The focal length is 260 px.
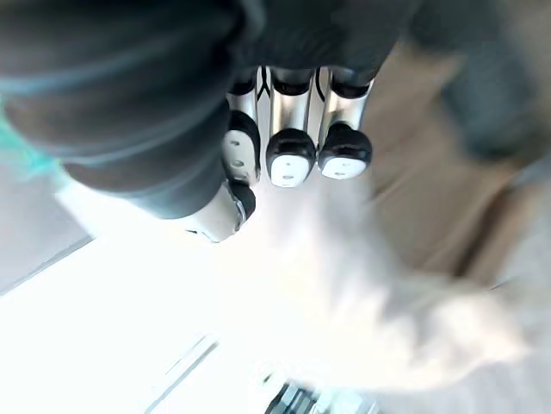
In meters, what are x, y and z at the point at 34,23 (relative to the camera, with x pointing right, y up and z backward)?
(-0.033, 0.027, -0.036)

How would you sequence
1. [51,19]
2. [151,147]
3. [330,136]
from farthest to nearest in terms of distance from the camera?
[330,136] → [151,147] → [51,19]

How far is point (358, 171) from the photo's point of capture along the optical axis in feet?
0.38

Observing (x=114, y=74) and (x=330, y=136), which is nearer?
(x=114, y=74)

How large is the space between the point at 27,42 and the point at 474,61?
0.68 meters

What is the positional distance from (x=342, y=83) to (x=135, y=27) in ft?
0.27

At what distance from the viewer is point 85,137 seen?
0.05m

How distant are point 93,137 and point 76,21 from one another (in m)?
0.02

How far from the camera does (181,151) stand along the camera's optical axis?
60 millimetres

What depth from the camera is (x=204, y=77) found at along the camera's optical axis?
0.05 metres

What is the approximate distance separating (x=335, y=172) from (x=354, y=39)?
0.192 ft

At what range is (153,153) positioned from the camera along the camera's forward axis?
0.187 feet

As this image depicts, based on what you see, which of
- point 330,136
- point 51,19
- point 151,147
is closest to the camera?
point 51,19

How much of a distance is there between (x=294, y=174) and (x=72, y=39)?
9.1 cm

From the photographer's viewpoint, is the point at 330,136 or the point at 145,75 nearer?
the point at 145,75

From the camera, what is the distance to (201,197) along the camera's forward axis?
79 millimetres

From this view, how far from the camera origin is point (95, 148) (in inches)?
2.01

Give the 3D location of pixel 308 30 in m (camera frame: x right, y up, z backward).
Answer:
(0.009, 0.043, -0.060)

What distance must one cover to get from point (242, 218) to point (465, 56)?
623 mm

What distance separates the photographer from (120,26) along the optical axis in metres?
0.04

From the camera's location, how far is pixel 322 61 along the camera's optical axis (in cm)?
7.0

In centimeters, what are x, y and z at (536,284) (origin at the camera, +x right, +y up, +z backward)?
(67.1, -16.8, -63.7)

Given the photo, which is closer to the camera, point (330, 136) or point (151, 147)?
point (151, 147)
